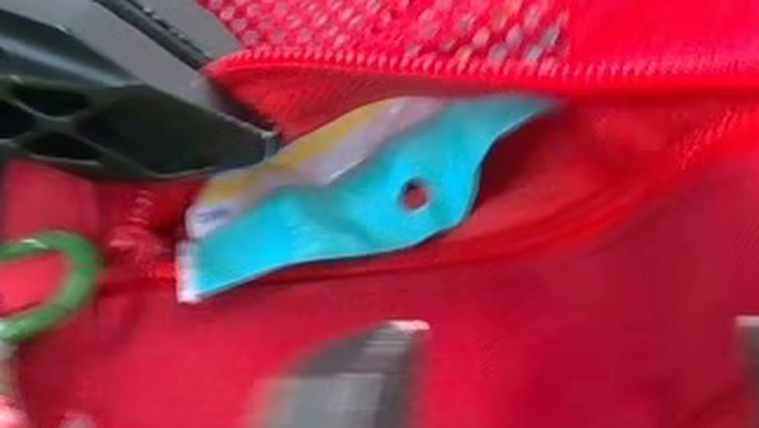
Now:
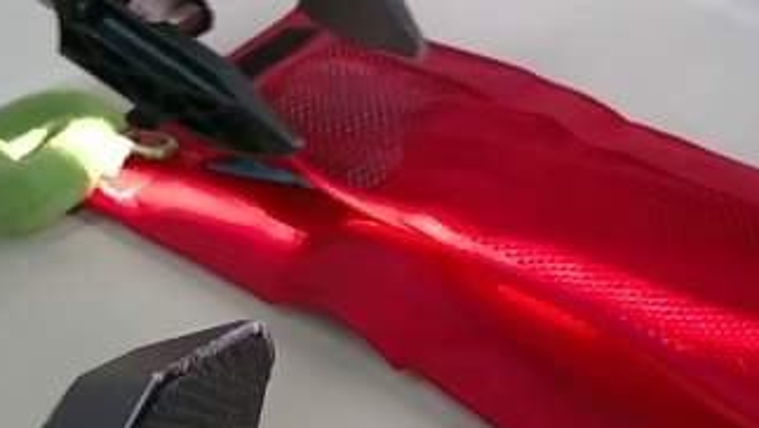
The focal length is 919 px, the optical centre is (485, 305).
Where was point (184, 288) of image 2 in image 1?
hidden
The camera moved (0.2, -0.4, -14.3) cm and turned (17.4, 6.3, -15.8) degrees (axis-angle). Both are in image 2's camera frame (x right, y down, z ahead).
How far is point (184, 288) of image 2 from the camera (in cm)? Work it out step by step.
Same point in image 1: hidden, so can't triangulate
Estimated depth ≈ 30.0 cm
